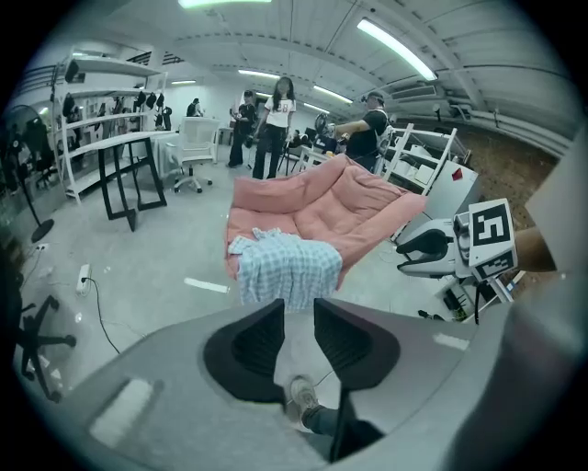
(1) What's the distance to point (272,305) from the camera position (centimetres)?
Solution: Approximately 9.2 centimetres
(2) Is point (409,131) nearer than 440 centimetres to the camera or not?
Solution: Yes
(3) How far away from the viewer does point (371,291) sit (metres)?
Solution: Approximately 1.117 metres
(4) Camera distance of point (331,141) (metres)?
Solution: Approximately 1.459 metres
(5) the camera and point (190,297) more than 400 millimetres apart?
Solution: Yes
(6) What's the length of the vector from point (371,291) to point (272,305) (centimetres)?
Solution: Approximately 133.4 centimetres
